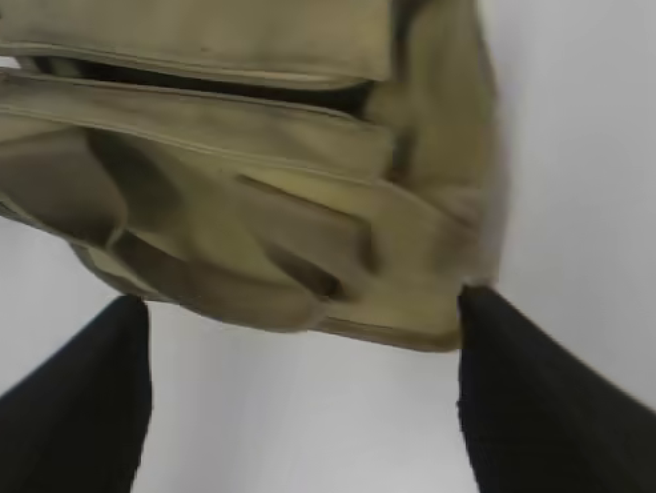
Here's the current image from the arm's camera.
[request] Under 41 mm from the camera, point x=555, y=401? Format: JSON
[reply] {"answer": false}
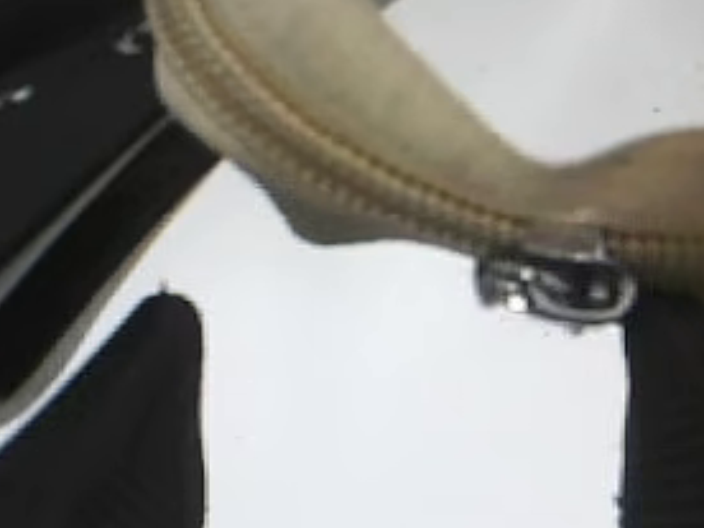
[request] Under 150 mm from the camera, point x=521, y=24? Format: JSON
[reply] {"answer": false}
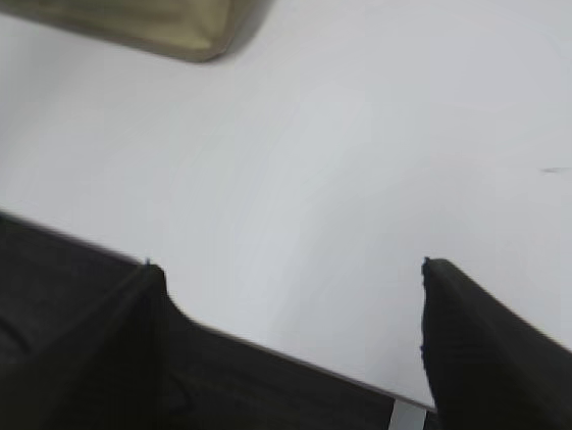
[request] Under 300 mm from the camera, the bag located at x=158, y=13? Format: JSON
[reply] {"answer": false}
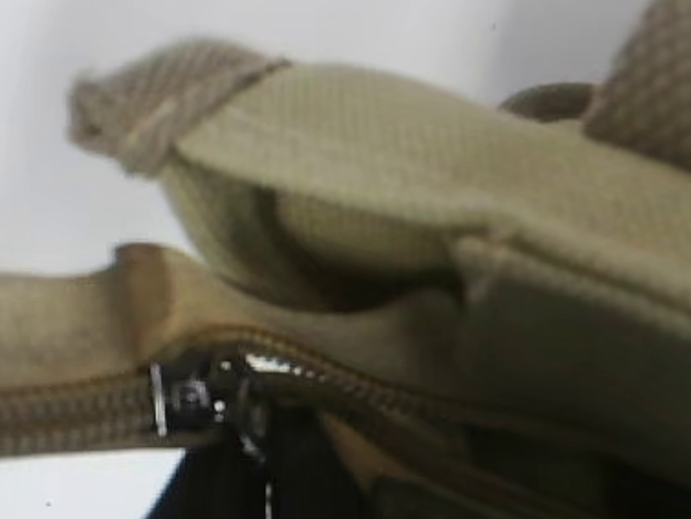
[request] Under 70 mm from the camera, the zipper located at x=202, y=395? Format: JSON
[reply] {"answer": false}
